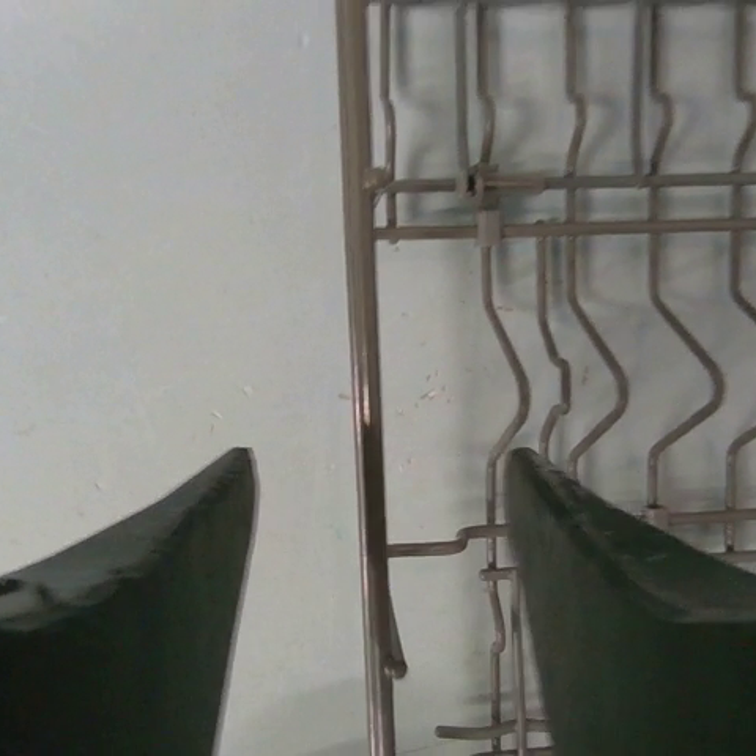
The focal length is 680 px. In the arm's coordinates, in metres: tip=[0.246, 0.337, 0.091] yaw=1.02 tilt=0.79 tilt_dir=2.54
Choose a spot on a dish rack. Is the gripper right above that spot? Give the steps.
Dish rack: pixel (730, 177)
Spot straight below the gripper: (367, 408)
Offset right in the image ≈ 0.123 m
Offset up in the image ≈ 0.078 m
Image right, in the arm's axes = (cos(yaw), sin(yaw)) = (cos(1.02), sin(1.02)) = (0.523, 0.852)
Image up, in the arm's axes = (-sin(yaw), cos(yaw)) = (-0.852, 0.523)
Move = offset right * image right + offset up * image up = 0.123 * (0.523, 0.852) + 0.078 * (-0.852, 0.523) = (-0.002, 0.146) m
Target = tip + move = (0.246, 0.337) + (-0.002, 0.146) = (0.244, 0.483) m
Distance to move = sqrt((-0.002)^2 + 0.146^2) = 0.146 m
Lined up (within 0.02 m)? 0.146 >= 0.02, so no
